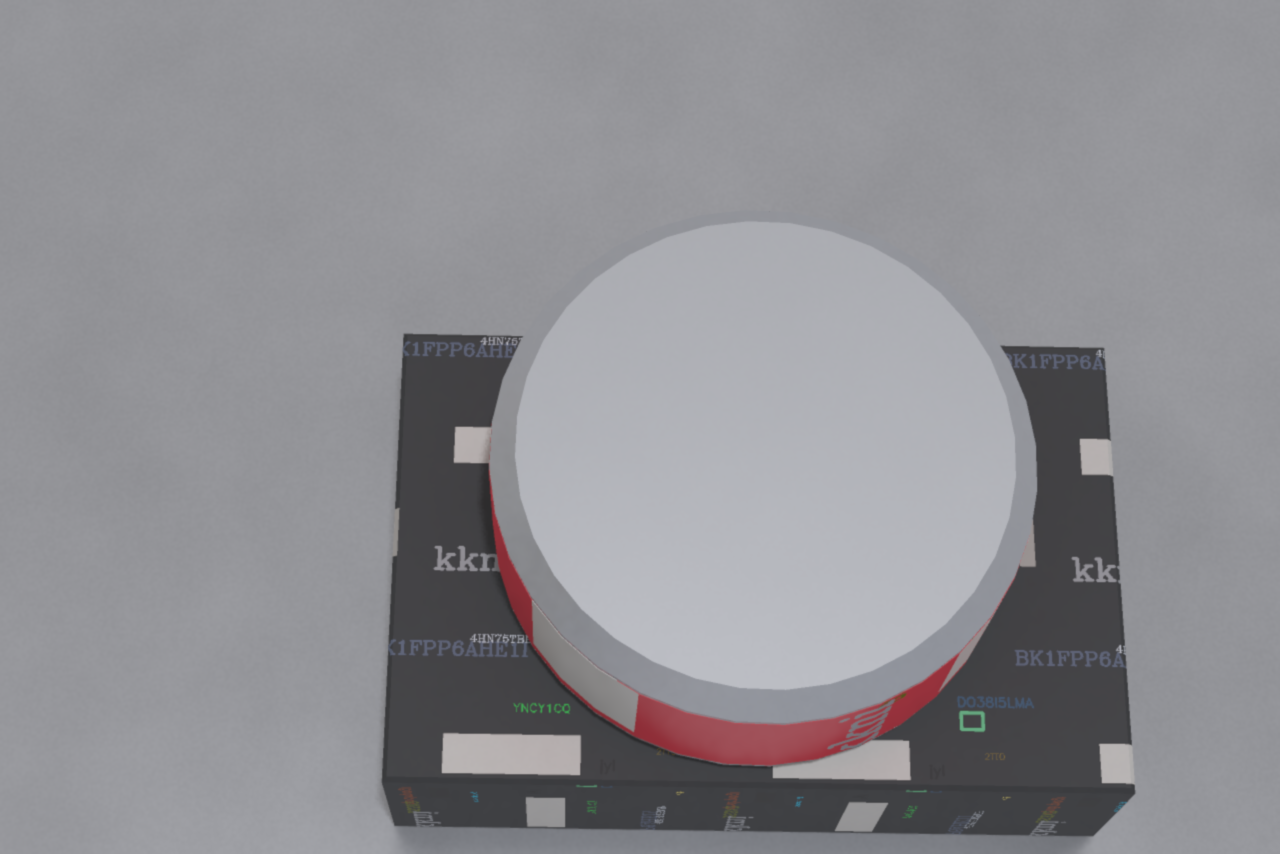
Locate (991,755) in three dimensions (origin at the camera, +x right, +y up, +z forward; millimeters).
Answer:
(57, -53, 385)

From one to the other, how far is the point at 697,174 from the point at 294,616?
0.379 feet

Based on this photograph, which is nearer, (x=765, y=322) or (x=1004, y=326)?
(x=765, y=322)

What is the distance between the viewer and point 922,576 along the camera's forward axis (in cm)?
35.8

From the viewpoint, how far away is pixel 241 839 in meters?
0.41

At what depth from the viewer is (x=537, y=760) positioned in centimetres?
38.2

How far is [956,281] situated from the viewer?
45.4 centimetres

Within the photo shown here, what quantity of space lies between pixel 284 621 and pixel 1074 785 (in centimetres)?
14.1

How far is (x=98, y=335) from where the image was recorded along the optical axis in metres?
0.44

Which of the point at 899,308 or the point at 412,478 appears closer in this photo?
the point at 899,308

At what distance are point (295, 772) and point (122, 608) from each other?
0.143 feet

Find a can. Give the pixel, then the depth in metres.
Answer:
[759, 486], 0.363 metres

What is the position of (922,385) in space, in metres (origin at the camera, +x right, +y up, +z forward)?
(0.044, 0.006, 0.370)

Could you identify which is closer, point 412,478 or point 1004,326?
point 412,478

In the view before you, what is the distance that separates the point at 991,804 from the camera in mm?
392

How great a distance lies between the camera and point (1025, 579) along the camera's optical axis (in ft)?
1.30

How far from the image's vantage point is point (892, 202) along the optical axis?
1.507 feet

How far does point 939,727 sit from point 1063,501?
0.149 ft
